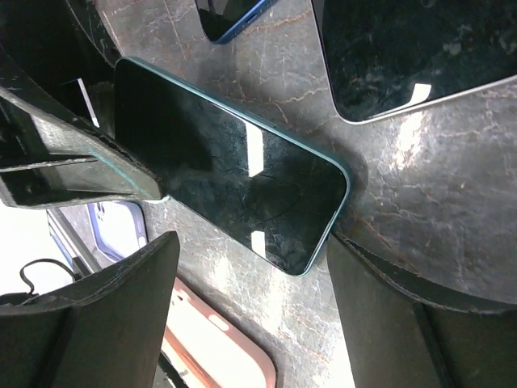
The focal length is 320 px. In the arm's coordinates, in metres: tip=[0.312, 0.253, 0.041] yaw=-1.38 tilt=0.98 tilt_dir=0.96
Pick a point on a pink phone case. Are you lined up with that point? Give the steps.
Pink phone case: at (203, 345)
Spot straight below the gripper: (273, 231)
Gap right in the picture ≈ -0.096 m
Gap up in the picture ≈ -0.131 m
Picture right, in the arm's axes = (cos(yaw), sin(yaw)) = (cos(-1.38), sin(-1.38)) = (0.190, -0.982)
Picture up, in the arm's axes = (-sin(yaw), cos(yaw)) = (0.982, 0.190)
Move = gap right × picture right + gap up × picture up = -0.096 × (0.190, -0.982) + (-0.131) × (0.982, 0.190) = (-0.147, 0.069) m
Goal = tip + move = (0.312, 0.253) + (-0.147, 0.069) = (0.165, 0.322) m
Length of the move = √((-0.147)² + 0.069²) = 0.162 m
Lined up (within 0.02 m)? 0.162 ≥ 0.02, so no
